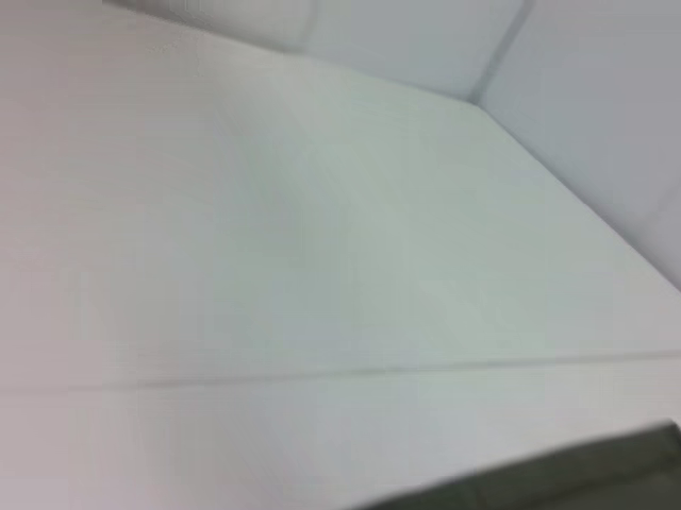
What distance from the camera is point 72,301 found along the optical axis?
38.7 centimetres

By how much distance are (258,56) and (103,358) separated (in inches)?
23.45

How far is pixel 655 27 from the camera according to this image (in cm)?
89.6

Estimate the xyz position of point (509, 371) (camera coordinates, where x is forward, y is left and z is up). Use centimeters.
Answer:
(53.0, -14.3, -9.2)

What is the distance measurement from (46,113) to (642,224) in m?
0.77

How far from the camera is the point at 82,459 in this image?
31.2 centimetres

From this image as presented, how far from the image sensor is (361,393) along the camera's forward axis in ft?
1.42

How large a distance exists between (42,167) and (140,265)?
112mm

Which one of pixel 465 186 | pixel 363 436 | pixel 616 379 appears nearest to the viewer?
pixel 363 436

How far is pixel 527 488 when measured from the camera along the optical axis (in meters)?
0.43

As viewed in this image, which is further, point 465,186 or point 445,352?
point 465,186

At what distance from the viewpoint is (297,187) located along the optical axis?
62.1cm

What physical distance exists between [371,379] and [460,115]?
72.1 centimetres

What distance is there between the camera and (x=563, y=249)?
79.8 cm

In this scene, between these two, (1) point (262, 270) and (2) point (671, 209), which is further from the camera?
(2) point (671, 209)

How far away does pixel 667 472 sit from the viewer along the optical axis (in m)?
0.51

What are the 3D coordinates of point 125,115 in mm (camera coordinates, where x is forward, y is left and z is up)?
(585, 186, 128)

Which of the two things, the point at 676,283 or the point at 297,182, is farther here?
the point at 676,283

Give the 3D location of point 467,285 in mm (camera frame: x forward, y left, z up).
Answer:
(614, -127, -26)

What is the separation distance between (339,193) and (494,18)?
1.819 ft

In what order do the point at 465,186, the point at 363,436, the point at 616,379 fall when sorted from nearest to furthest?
the point at 363,436, the point at 616,379, the point at 465,186

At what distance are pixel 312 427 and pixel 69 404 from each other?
13.7 cm

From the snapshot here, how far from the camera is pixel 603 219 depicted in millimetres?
962
